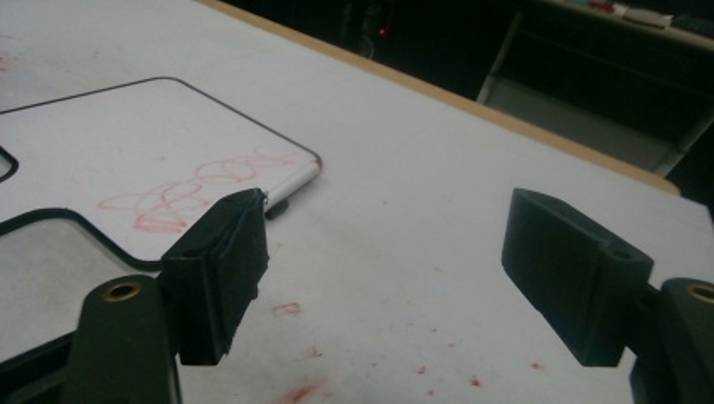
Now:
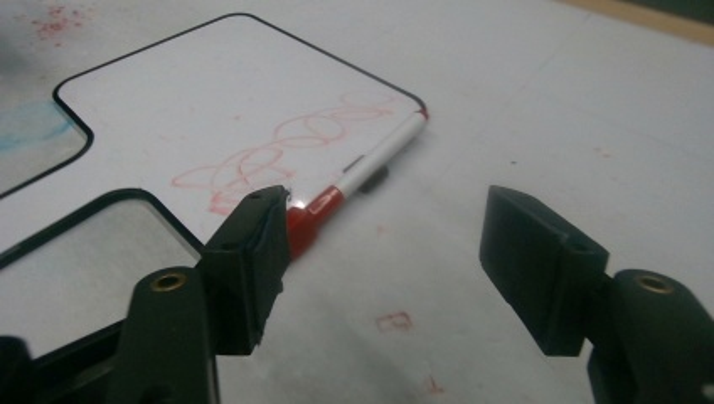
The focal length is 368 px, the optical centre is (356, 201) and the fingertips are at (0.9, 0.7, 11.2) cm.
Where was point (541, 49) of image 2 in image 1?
[411, 126]
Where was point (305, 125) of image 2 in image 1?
[222, 167]
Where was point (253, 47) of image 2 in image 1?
[179, 105]
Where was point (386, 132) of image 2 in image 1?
[288, 175]
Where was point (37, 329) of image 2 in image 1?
out of view
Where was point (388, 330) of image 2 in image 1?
[281, 315]
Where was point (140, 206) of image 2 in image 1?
[64, 223]
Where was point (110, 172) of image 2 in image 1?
[35, 194]
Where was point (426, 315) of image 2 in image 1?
[313, 304]
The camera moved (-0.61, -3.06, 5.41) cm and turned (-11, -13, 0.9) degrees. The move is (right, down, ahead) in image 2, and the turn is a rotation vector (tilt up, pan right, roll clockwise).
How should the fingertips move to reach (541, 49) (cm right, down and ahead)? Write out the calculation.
In image 1: (411, 126)
Lens distortion: small
Corrected for the turn = (411, 126) rotated by (11, 13, -0.9) degrees = (506, 39)
Shift in x = 506 − 541 = -35 px
Pixels from centre = 506 − 356 = 150 px
Depth = (focal length × move right − pixels from centre × move ahead) / shift = (368 × (-0.61) − 150 × 5.41) / (-35) = (-224.48 − 811.5) / (-35) = -1035.98 / (-35) = 29.6 cm
Right of the camera ≈ 15.0 cm
Down from the camera ≈ -12.4 cm
Offset = (right, down, depth) − fingertips = (15.0, -12.4, 29.6) − (0.9, 0.7, 11.2) = (14.1, -13.1, 18.4) cm
Between the fingers? no
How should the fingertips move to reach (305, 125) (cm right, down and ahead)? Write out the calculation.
In image 1: (222, 167)
Lens distortion: small
Corrected for the turn = (222, 167) rotated by (11, 13, -0.9) degrees = (307, 99)
Shift in y = 99 − 125 = -26 px
Pixels from centre = 99 − 201 = -102 px
Depth = (focal length × move down − pixels from centre × move ahead) / shift = (368 × (-3.06) − (-102) × 5.41) / (-26) = (-1126.08 − (-551.82)) / (-26) = -574.26 / (-26) = 22.1 cm
Right of the camera = (x − centre x) × depth / focal length = (305 − 356) × 22.1 / 368 = -3.1 cm
Down from the camera = (y − centre y) × depth / focal length = (125 − 201) × 22.1 / 368 = -4.6 cm
Offset = (right, down, depth) − fingertips = (-3.1, -4.6, 22.1) − (0.9, 0.7, 11.2) = (-4.0, -5.3, 10.9) cm
Between the fingers? no
